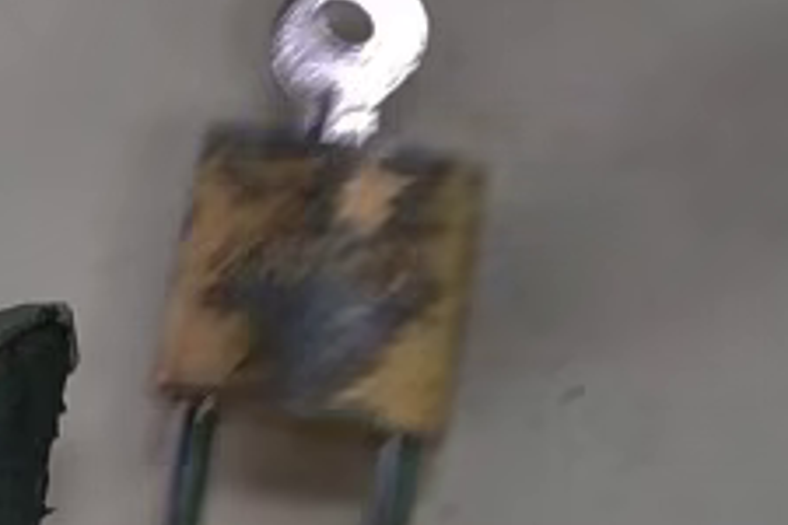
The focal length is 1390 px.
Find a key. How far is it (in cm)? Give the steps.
Position in the image: (351, 54)
Opposite edges: (282, 10), (400, 87)
Size in the image = √((400 − 282)² + (87 − 10)²) = 141 px
Real size ≈ 1.2 cm
Distance from the camera = focal length × real size / size in the image = 1390 × 1.2 / 141 = 11.8 cm
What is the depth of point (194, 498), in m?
0.110
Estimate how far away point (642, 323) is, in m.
0.114
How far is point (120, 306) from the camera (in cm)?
11.5
